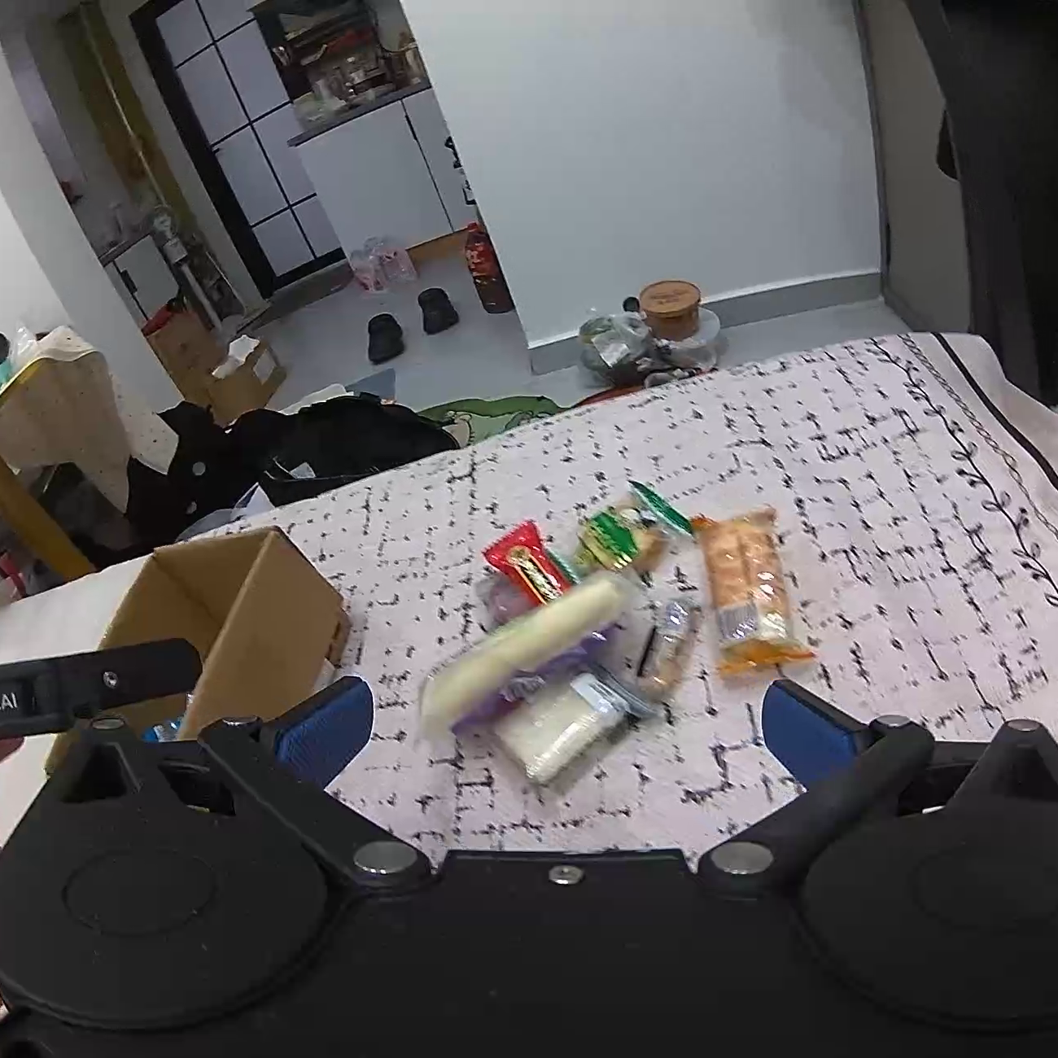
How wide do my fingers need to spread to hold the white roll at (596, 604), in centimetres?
2.7 centimetres
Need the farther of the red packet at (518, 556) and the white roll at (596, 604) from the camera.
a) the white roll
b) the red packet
b
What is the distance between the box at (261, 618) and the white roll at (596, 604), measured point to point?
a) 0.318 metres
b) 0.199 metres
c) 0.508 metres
b
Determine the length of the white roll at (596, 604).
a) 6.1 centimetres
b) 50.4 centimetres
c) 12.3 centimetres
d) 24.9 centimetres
c
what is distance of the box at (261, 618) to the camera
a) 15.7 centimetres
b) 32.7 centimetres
b
